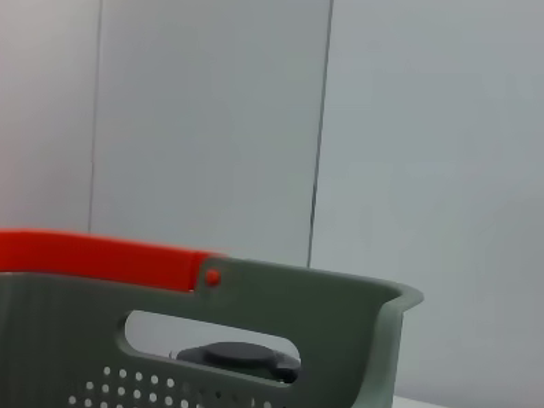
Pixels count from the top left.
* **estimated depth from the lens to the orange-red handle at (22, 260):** 0.471m
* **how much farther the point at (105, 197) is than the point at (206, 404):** 0.565m
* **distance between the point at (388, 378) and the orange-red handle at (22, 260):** 0.240m
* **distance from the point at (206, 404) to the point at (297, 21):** 0.556m
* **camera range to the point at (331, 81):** 0.907m
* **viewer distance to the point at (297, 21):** 0.904m
